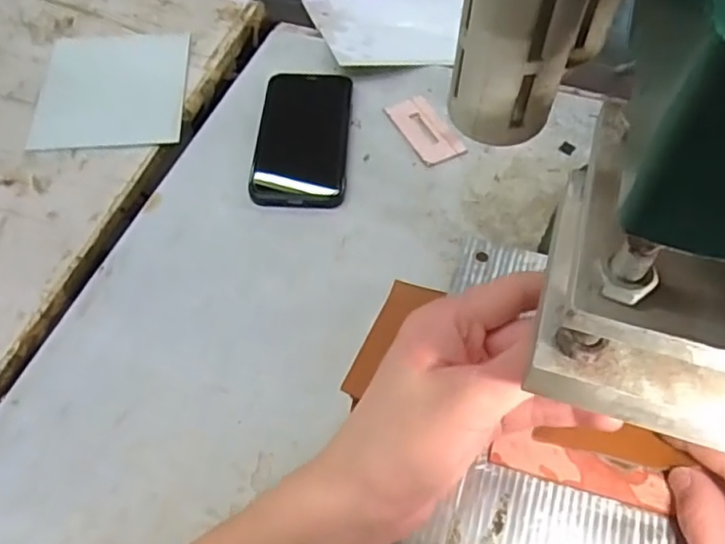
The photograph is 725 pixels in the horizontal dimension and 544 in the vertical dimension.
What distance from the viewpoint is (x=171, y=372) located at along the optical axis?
416 mm

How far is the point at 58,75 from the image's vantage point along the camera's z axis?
0.579 meters

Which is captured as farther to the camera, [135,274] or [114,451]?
[135,274]

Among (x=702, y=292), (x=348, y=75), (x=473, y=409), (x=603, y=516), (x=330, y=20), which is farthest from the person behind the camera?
(x=330, y=20)

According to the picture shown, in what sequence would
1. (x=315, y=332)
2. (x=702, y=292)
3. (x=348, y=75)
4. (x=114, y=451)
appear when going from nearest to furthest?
(x=702, y=292) < (x=114, y=451) < (x=315, y=332) < (x=348, y=75)

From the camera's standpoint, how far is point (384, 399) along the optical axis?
0.841ft

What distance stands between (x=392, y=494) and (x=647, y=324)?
11.5cm

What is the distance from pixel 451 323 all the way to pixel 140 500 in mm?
230

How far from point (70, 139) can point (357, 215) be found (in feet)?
0.854

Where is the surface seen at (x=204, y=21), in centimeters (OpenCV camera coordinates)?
(-15.3, -24.2, 61.7)

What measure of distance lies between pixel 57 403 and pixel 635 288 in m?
0.359

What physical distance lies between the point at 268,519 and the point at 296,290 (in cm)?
22.4

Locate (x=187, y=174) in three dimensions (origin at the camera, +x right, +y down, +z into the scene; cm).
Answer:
(-14.4, -8.0, 52.2)

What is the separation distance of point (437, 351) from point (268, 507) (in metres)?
0.094

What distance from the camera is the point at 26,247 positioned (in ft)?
1.542

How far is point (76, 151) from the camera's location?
20.73 inches

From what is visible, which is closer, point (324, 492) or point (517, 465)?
point (324, 492)

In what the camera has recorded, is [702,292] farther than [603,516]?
No

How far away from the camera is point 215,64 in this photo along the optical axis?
59.4cm

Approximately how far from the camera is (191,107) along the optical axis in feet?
1.848

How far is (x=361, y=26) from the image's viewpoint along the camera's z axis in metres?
0.633

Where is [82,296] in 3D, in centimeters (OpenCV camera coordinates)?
(-20.2, 1.7, 45.5)

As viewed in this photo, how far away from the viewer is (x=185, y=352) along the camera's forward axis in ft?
1.390
